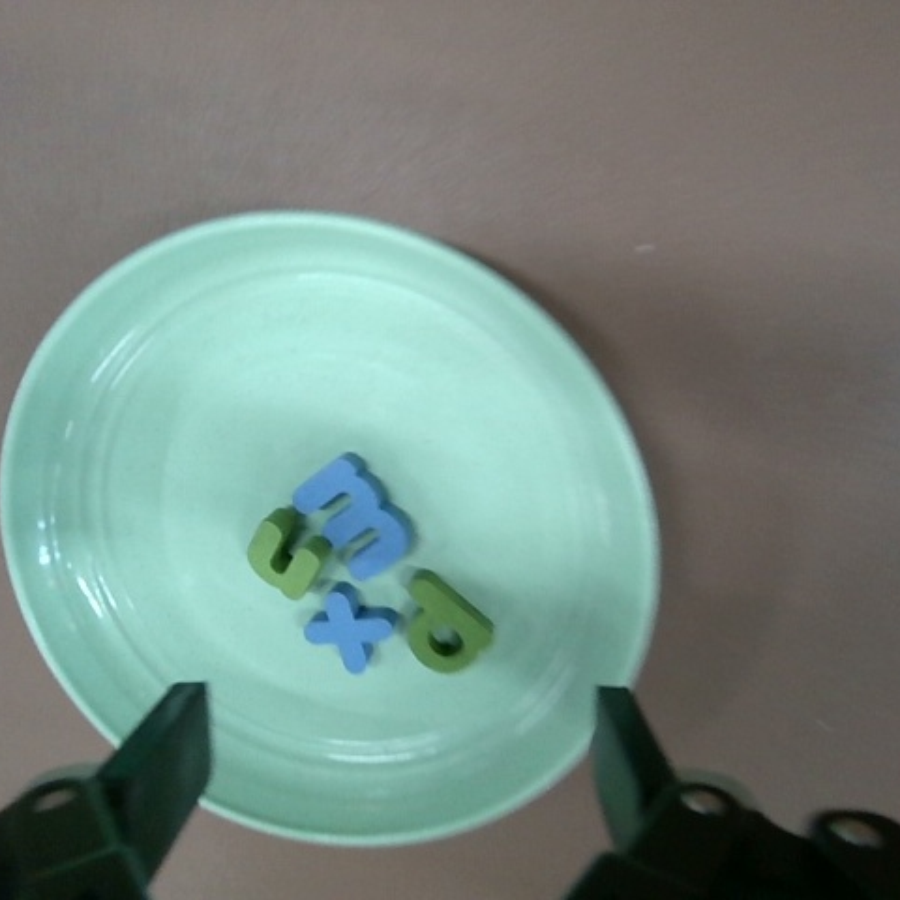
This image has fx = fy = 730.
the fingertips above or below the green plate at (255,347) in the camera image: Below.
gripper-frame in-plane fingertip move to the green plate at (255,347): 4.8 centimetres to the left, 9.0 centimetres up.
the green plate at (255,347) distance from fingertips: 12.1 centimetres.
